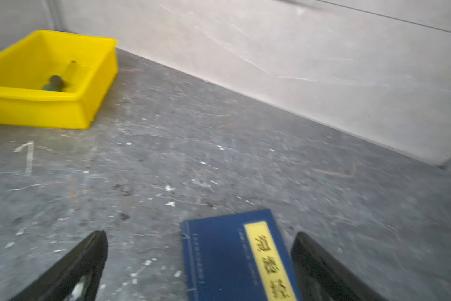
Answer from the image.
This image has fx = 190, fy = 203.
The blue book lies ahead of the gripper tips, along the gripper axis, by 7.9 cm.
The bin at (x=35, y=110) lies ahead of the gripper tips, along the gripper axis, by 22.9 cm.
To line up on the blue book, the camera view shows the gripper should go down.
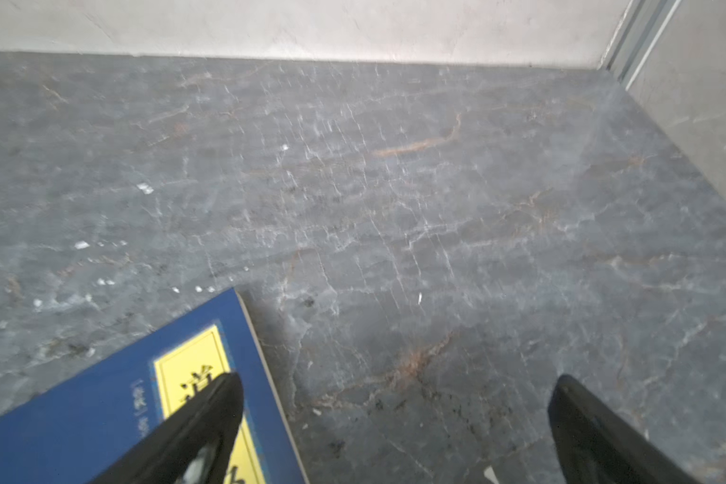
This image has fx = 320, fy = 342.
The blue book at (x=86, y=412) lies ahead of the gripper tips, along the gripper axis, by 2.8 cm.
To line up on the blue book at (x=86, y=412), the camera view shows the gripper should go down.
